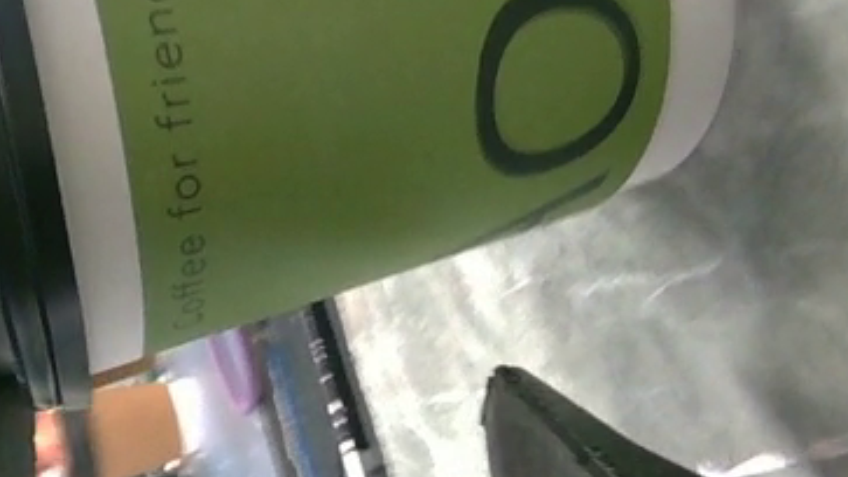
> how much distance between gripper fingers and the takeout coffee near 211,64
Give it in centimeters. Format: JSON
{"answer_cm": 6.2}
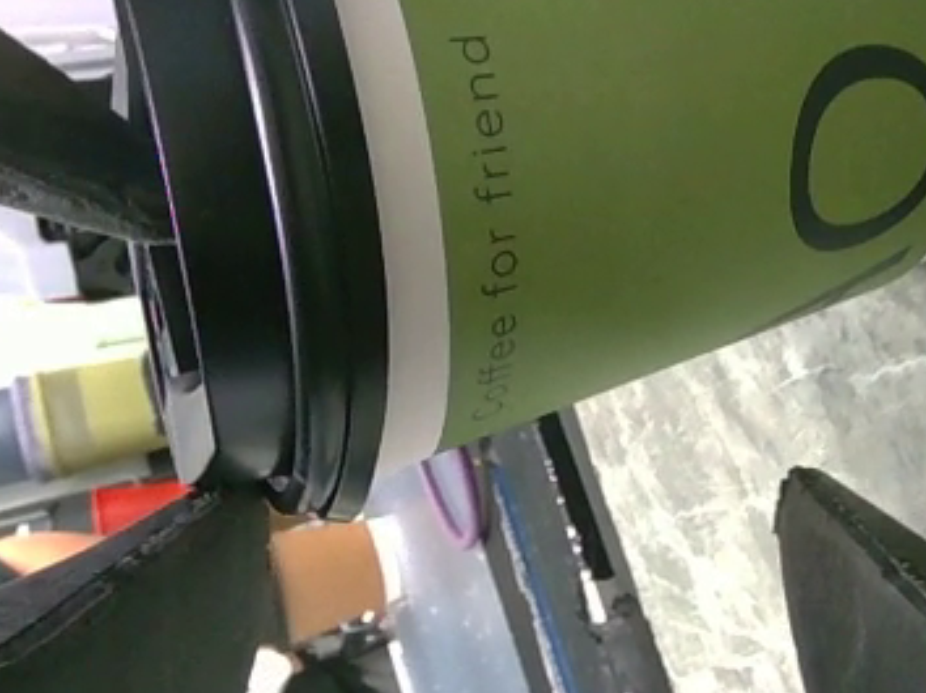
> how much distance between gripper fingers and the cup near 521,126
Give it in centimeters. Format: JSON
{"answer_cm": 5.9}
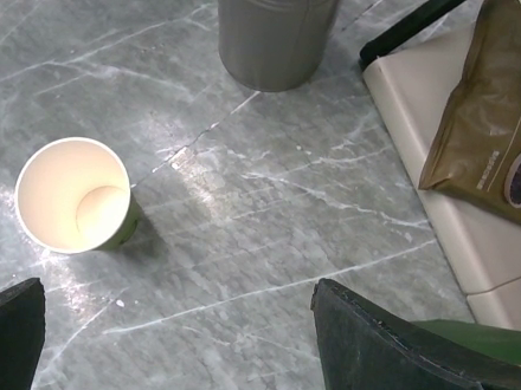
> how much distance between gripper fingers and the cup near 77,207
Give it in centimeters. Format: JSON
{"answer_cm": 33.0}
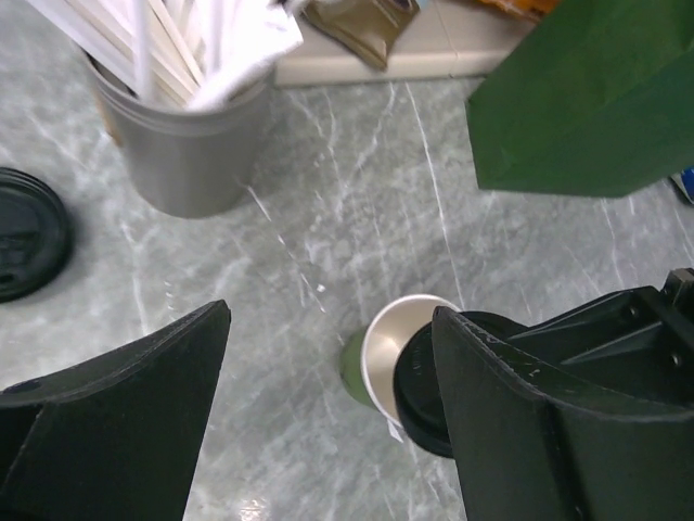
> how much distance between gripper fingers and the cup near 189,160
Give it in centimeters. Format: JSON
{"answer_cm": 17.3}
